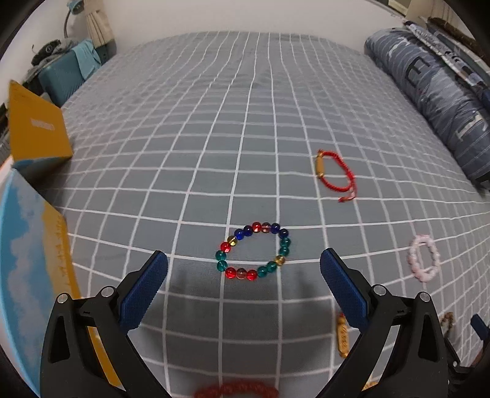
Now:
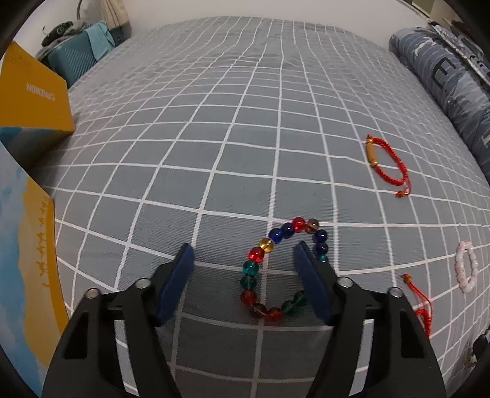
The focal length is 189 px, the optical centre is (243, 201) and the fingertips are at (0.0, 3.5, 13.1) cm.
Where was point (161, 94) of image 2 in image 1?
[147, 123]
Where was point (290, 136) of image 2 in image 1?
[248, 159]
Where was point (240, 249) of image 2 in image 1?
[207, 247]
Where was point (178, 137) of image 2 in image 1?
[162, 165]
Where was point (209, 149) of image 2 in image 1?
[185, 175]
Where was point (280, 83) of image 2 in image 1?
[247, 106]
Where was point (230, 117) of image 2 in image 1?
[202, 145]
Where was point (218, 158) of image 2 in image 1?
[191, 182]
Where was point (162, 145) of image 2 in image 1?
[150, 172]
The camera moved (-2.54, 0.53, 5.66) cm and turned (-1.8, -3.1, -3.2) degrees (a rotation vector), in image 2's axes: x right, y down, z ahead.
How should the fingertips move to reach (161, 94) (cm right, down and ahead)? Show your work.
Same point in image 1: (147, 123)
Lens distortion: too large to triangulate
Depth by eye ~ 24.4 cm
Right of the camera ~ -13.1 cm
Down from the camera ~ -16.9 cm
Offset = (right, down, depth) - fingertips = (-13.1, -16.9, 24.4) - (0.0, 3.5, 13.1) = (-13.1, -20.4, 11.3) cm
Between the fingers? no
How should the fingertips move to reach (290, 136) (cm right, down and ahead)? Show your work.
Same point in image 1: (248, 159)
Lens distortion: too large to triangulate
Depth by eye ~ 18.0 cm
Right of the camera ~ 4.7 cm
Down from the camera ~ -6.6 cm
Offset = (right, down, depth) - fingertips = (4.7, -6.6, 18.0) - (0.0, 3.5, 13.1) = (4.7, -10.1, 4.9) cm
Between the fingers? no
